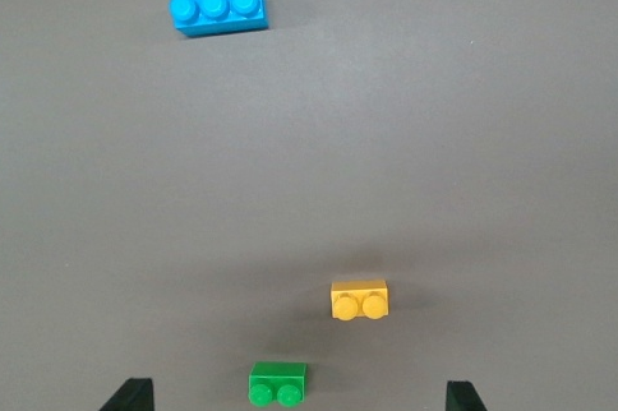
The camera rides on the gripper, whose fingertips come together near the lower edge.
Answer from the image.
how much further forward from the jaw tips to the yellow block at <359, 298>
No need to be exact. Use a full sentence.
Only counting the approach direction, the yellow block at <359, 298> is forward of the fingertip plane by 39 centimetres.
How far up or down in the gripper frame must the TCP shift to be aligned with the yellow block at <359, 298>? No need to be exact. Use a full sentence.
In the gripper frame, the vertical correction needed to align with the yellow block at <359, 298> is 8 centimetres down.
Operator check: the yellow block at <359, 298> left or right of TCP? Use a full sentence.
Aligning the TCP with the yellow block at <359, 298> requires a shift to the right.
